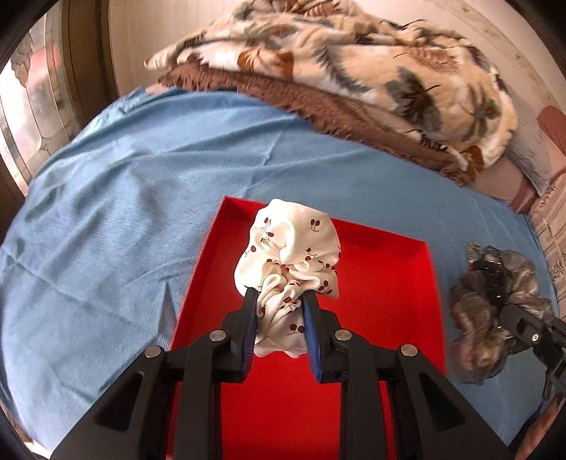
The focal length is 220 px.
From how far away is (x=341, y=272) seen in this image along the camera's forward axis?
0.213 m

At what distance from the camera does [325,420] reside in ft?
0.422

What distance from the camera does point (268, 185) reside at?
0.272 meters

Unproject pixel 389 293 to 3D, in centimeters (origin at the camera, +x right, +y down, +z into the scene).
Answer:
(11.5, 6.0, 20.6)

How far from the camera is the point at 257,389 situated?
0.140 meters

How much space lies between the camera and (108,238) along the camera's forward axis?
19.3 cm

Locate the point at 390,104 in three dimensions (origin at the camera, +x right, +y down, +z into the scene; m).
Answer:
(0.199, -0.242, 0.304)

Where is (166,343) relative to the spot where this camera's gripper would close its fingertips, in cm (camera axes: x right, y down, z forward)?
(-9.7, 5.5, 1.9)

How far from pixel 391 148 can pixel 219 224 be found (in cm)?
38.5

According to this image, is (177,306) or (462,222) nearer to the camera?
(177,306)

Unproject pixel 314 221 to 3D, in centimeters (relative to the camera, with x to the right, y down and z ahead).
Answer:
(1.6, -0.8, 10.7)

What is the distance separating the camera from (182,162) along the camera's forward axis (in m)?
0.270

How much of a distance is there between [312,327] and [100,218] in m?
0.276

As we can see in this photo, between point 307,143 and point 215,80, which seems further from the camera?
point 215,80

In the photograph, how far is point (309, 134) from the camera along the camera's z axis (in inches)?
14.67

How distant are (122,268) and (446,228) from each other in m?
0.458

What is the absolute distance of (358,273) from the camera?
21.5 cm

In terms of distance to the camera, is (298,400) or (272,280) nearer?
(272,280)

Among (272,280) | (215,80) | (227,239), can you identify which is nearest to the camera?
(272,280)

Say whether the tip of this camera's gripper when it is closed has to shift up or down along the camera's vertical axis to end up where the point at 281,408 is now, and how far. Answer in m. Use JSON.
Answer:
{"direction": "down", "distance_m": 0.101}

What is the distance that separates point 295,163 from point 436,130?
315 millimetres

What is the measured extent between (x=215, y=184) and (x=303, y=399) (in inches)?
9.96

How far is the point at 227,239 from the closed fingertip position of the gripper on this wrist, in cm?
10.1

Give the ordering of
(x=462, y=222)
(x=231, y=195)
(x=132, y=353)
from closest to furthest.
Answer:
(x=132, y=353), (x=231, y=195), (x=462, y=222)

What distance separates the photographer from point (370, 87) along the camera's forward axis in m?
0.294

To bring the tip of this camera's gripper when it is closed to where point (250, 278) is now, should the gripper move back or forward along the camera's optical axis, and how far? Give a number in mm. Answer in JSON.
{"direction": "back", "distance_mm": 19}

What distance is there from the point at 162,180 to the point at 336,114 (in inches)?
13.31
